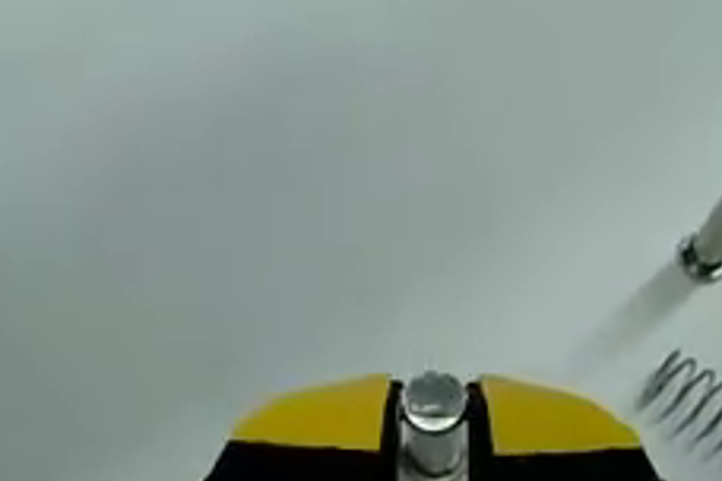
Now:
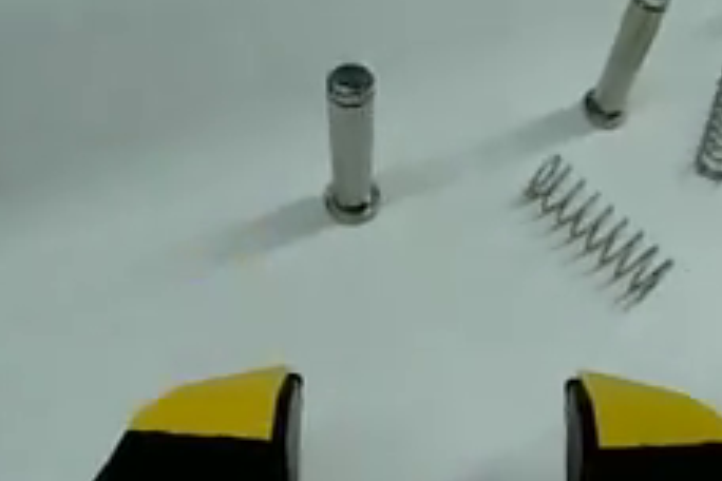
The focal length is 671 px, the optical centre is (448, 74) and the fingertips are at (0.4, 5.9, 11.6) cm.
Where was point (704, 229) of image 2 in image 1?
out of view
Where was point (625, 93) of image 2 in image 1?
out of view
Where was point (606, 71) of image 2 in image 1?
[707, 225]
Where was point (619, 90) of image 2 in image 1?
out of view
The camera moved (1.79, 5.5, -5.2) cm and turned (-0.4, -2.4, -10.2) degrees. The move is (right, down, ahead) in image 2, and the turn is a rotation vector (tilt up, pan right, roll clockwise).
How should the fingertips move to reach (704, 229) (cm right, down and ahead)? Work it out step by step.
Same point in image 1: out of view, so can't triangulate
Depth: about 20.8 cm
Right of the camera: about 8.6 cm
Down from the camera: about 5.2 cm
From the fingertips = (right, down, depth) - fingertips = (8.6, 5.2, 20.8) - (0.4, 5.9, 11.6) = (8.2, -0.7, 9.2) cm
Between the fingers? no
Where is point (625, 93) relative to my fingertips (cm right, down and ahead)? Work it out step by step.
Same point in image 1: out of view, so can't triangulate
Depth: about 22.3 cm
Right of the camera = (x - centre x) * depth / focal length = (625 - 448) * 22.3 / 671 = 5.9 cm
Down from the camera = (y - centre y) * depth / focal length = (93 - 74) * 22.3 / 671 = 0.6 cm
From the fingertips = (right, down, depth) - fingertips = (5.9, 0.6, 22.3) - (0.4, 5.9, 11.6) = (5.5, -5.3, 10.7) cm
Between the fingers? no
